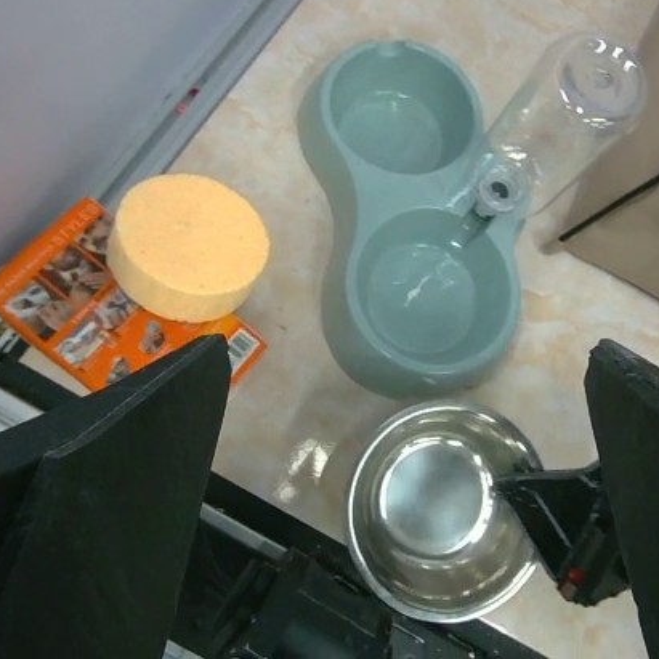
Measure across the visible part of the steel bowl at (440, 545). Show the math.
True size ≈ 13.2 cm
Edges: (435, 620), (449, 403)
Size in the image = sqrt((449 - 435)^2 + (620 - 403)^2) = 217 px
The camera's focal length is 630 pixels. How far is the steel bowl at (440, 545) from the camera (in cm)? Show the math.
Distance from the camera = focal length * true size / size in the image = 630 * 13.2 / 217 = 38.3 cm
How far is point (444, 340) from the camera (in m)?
0.501
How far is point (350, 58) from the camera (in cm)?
51.4
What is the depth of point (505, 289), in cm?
48.7
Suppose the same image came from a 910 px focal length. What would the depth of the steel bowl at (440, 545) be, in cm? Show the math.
Distance from the camera = focal length * true size / size in the image = 910 * 13.2 / 217 = 55.4 cm
